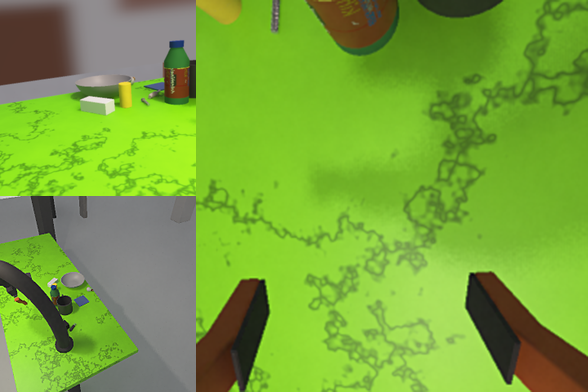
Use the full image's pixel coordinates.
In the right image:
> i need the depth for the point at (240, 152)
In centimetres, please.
Somewhere near 26.7 centimetres.
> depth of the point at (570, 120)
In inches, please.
The depth is 9.4 inches.
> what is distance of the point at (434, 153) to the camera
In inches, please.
Estimated at 9.8 inches.
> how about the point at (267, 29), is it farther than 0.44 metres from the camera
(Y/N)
N
